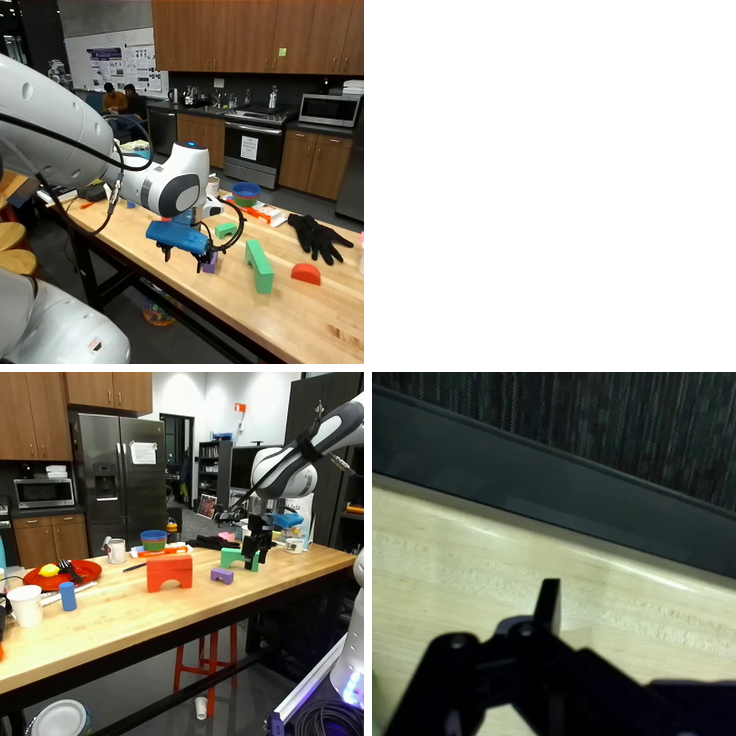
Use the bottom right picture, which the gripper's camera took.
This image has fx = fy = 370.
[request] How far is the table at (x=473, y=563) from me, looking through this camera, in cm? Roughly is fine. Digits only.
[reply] 26
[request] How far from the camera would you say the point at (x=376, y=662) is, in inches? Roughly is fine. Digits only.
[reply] 11
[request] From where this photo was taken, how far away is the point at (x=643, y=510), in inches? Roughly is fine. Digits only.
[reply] 51
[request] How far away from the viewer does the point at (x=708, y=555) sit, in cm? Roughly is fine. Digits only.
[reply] 135
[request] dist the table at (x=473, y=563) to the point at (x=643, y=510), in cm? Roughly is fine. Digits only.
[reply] 111
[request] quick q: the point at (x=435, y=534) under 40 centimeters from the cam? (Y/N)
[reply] Y
